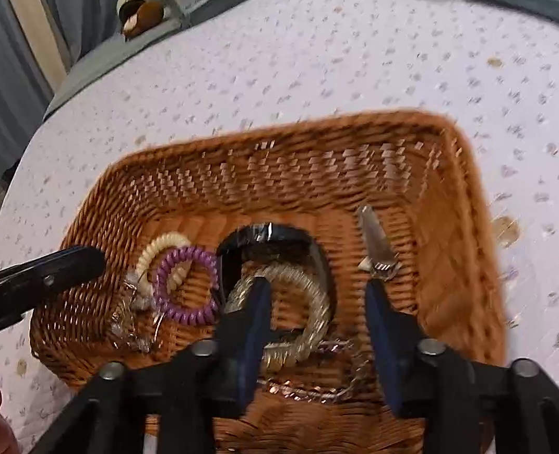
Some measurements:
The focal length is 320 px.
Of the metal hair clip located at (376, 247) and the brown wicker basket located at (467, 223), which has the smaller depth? the brown wicker basket
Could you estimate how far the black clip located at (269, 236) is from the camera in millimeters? 155 mm
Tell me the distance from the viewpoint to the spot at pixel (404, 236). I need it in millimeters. 184 mm
